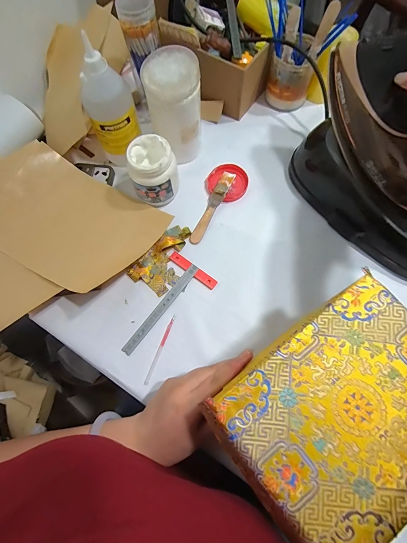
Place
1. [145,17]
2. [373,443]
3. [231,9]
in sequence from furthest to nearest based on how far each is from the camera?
[231,9]
[145,17]
[373,443]

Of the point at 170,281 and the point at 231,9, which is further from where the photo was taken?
the point at 231,9

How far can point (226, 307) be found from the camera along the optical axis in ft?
1.457

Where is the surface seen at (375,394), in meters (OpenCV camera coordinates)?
(0.138, 0.099, 0.234)

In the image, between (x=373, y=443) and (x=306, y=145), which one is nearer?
(x=373, y=443)

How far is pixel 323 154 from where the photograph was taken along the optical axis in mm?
467

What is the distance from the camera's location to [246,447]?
0.731ft

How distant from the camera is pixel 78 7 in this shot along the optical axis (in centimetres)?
55.5

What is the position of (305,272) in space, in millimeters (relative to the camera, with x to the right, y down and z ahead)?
(160, 2, 459)

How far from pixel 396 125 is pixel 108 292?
0.458 m

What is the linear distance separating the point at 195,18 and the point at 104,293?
1.678 feet

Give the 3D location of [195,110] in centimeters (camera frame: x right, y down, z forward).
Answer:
(-1.2, -25.1, 45.6)

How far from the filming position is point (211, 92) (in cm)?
54.1

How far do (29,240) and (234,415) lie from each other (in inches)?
17.35

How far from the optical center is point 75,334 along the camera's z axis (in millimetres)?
432

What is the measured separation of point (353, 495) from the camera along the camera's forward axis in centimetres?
21.2

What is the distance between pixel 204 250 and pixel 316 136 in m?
0.252

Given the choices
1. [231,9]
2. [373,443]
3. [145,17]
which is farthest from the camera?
[231,9]

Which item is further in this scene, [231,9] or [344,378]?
[231,9]

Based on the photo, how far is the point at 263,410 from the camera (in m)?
0.231

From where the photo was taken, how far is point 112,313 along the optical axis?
44.3cm

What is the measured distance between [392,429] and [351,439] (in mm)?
33

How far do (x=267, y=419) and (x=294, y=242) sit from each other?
0.312 metres
